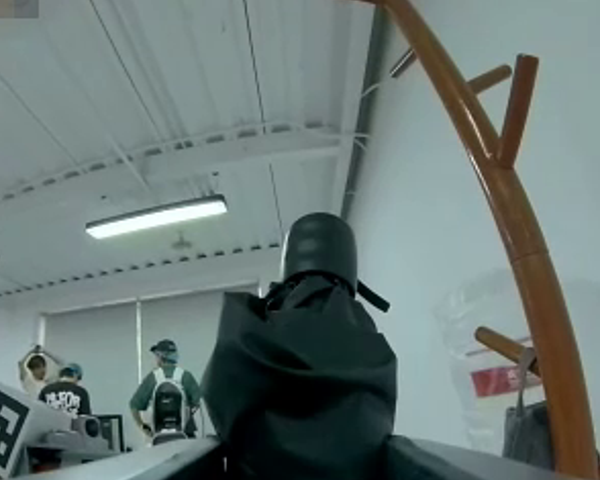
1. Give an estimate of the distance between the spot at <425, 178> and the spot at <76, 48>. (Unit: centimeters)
194 centimetres
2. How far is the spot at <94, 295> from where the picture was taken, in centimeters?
362 centimetres
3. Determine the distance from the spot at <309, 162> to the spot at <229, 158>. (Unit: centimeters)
72 centimetres
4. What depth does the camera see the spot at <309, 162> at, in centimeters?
262 centimetres
